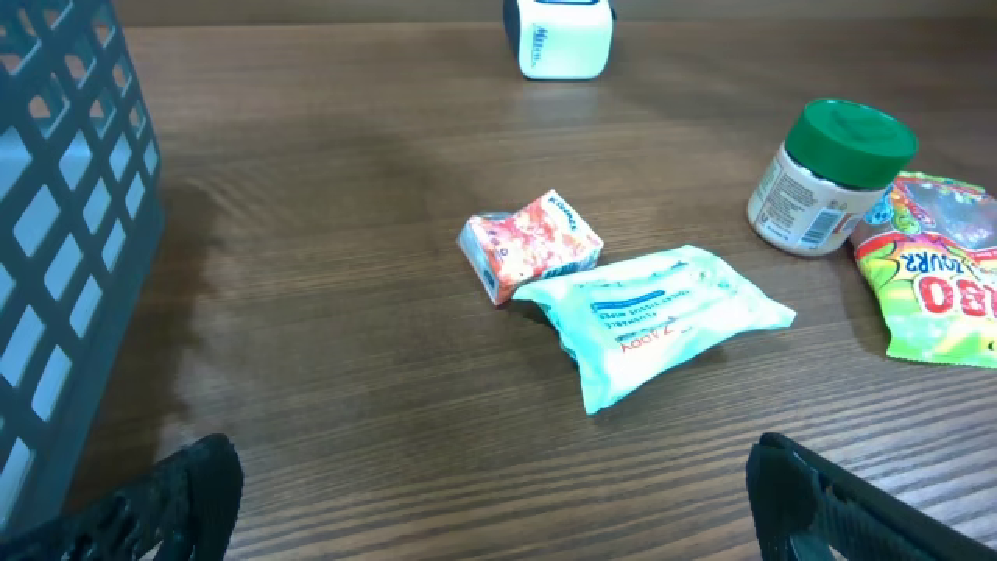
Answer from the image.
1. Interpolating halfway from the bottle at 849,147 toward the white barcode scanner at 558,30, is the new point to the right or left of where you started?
left
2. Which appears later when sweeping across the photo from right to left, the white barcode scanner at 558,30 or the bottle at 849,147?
the white barcode scanner
